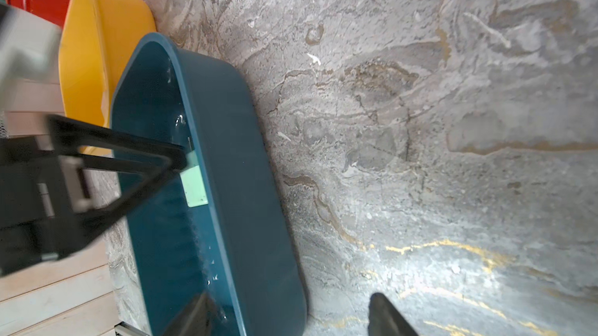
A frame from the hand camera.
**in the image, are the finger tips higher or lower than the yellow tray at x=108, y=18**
lower

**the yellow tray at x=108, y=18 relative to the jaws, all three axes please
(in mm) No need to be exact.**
left by 190, up by 90, forward by 237

